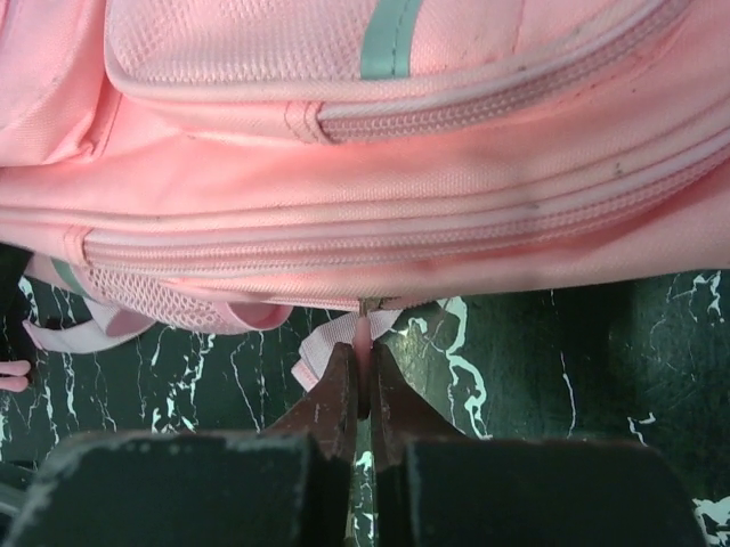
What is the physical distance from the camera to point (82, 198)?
0.144 metres

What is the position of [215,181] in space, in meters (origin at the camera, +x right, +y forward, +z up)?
(-0.045, 0.129, 0.028)

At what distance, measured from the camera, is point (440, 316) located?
23.0 cm

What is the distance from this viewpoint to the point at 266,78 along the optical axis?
0.356 feet

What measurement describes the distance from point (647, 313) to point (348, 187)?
15.0cm

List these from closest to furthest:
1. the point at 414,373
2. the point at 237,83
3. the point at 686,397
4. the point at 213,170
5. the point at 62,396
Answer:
the point at 237,83
the point at 213,170
the point at 686,397
the point at 414,373
the point at 62,396

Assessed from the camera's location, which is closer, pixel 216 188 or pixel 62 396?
pixel 216 188

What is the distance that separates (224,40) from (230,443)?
0.359 ft

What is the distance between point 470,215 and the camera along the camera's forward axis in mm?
110

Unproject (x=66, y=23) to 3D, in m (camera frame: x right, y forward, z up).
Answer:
(-0.094, 0.138, 0.080)

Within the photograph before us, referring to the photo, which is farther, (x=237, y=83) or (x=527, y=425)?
(x=527, y=425)

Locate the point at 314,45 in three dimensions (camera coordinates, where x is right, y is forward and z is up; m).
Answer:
(-0.013, 0.105, 0.055)

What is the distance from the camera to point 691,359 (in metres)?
0.184

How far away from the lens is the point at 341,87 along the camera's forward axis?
10.3 centimetres

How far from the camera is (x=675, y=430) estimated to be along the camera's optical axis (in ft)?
0.618

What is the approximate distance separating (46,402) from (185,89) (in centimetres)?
40.4

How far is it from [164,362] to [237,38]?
27.1 cm

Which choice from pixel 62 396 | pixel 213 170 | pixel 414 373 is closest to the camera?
pixel 213 170

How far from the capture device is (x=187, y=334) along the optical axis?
12.25 inches

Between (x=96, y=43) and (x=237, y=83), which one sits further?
(x=96, y=43)

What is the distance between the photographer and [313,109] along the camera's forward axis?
10.6cm

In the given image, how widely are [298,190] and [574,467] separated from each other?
0.098 m

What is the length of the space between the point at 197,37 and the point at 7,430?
1.592 feet
